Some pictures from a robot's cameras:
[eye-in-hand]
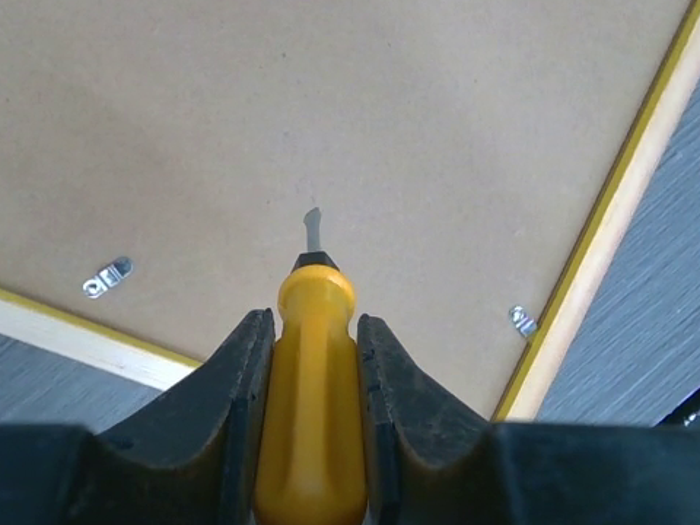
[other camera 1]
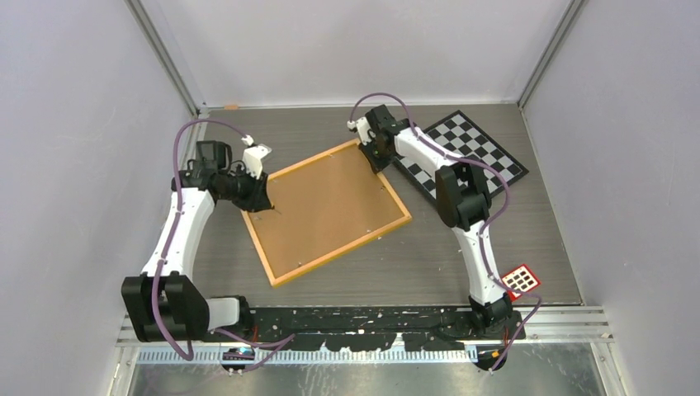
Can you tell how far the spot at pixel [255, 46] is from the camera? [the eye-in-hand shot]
The distance between the camera and the spot at pixel [255, 46] comes out to 26.5 cm.
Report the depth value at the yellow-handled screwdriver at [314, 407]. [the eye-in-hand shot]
The range from the camera to the yellow-handled screwdriver at [314, 407] is 11.0 cm.
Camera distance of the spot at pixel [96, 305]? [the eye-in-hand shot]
From where the picture was taken, the spot at pixel [96, 305] is about 27.2 cm away.
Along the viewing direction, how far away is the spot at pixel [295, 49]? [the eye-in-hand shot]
From where the picture was taken, the spot at pixel [295, 49] is about 26.9 cm away.
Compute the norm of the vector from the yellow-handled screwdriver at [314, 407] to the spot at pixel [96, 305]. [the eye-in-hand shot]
The straight-line distance between the yellow-handled screwdriver at [314, 407] and the spot at pixel [96, 305] is 19.3 cm.
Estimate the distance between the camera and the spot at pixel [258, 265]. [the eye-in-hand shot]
The camera sees the spot at pixel [258, 265] at a depth of 28.3 cm.
